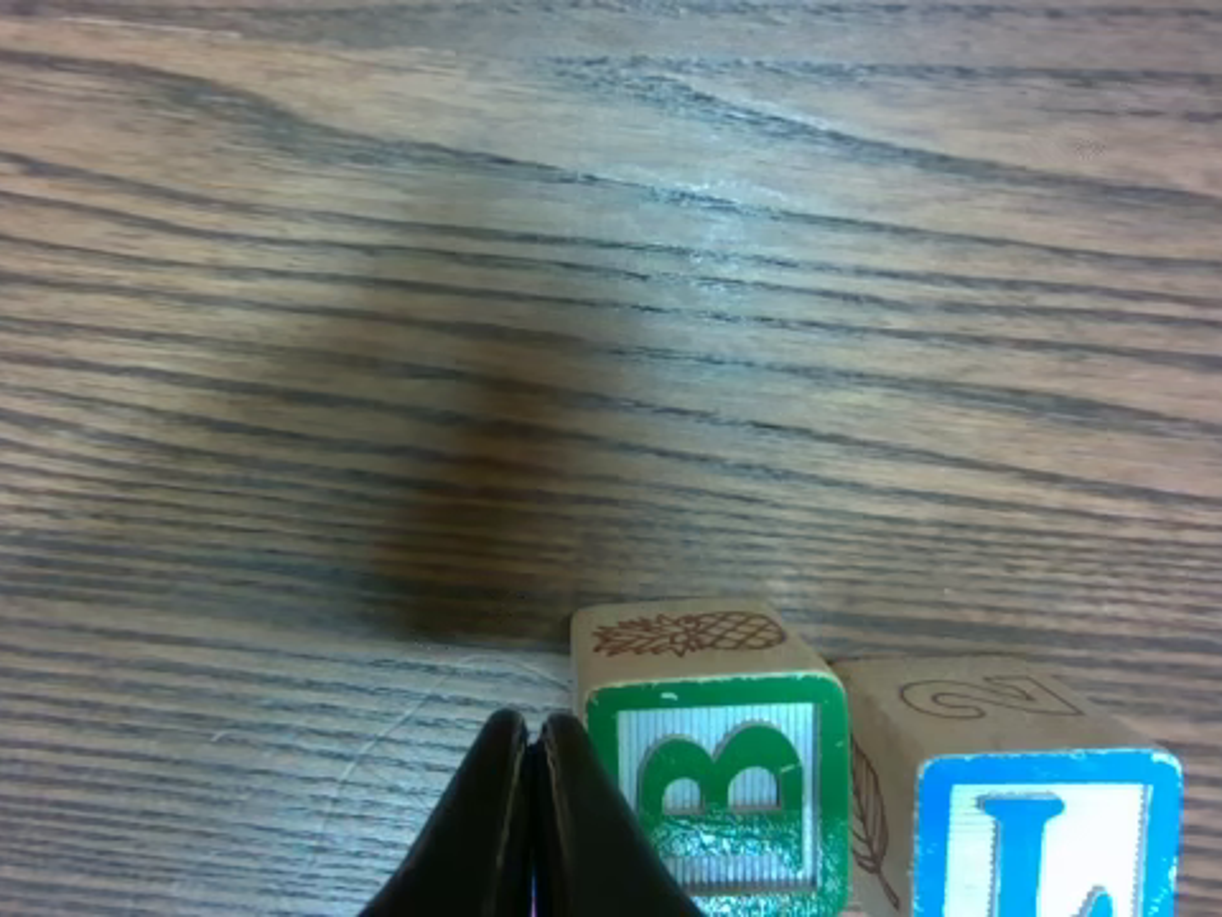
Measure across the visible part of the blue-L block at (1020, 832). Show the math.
Physical span: about 2.9 cm
Edges: (917, 832), (1177, 832)
Apparent span = 1177 - 917 = 260 px
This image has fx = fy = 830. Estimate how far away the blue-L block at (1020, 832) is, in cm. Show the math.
Distance = focal length * physical span / apparent span = 830 * 2.9 / 260 = 9.3 cm
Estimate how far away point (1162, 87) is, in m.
0.113
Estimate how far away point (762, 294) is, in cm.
11.6
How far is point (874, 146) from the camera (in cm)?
11.4
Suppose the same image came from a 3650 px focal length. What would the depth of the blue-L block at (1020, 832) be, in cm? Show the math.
Distance = focal length * physical span / apparent span = 3650 * 2.9 / 260 = 40.7 cm
